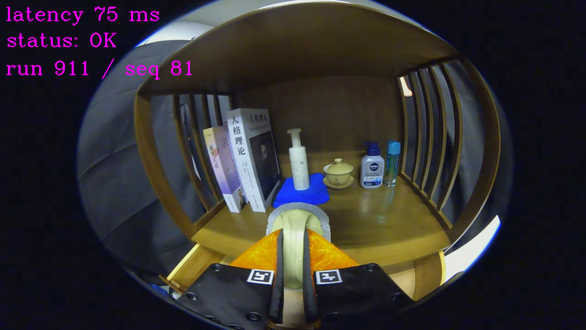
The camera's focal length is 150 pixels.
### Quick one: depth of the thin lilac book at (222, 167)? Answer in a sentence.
From the lens, the thin lilac book at (222, 167) is about 29.5 cm away.

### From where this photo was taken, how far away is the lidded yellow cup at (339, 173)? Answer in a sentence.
Measured from the camera, the lidded yellow cup at (339, 173) is 37.1 cm away.

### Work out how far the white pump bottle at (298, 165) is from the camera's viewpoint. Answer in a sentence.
The white pump bottle at (298, 165) appears at a camera distance of 37.2 cm.

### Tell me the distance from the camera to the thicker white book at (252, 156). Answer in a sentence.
From where the picture was taken, the thicker white book at (252, 156) is about 29.7 cm away.

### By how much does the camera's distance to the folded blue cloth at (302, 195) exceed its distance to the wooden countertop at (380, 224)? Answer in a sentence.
Relative to the wooden countertop at (380, 224), the folded blue cloth at (302, 195) is further back by 11.3 cm.

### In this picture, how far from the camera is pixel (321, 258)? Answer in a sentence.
The picture puts pixel (321, 258) at a depth of 8.2 cm.

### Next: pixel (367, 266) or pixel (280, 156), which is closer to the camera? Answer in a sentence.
Between pixel (367, 266) and pixel (280, 156), the lens is nearest to pixel (367, 266).

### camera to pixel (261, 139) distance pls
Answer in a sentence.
Seen from the camera, pixel (261, 139) lies at a depth of 34.5 cm.

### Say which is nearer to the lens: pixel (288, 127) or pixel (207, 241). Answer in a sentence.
Between pixel (288, 127) and pixel (207, 241), the one closer to the camera is pixel (207, 241).

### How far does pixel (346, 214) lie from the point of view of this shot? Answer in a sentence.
Relative to the camera, pixel (346, 214) sits at a depth of 29.3 cm.

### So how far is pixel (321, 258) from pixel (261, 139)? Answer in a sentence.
A string stretched from pixel (321, 258) to pixel (261, 139) would measure 32.0 cm.

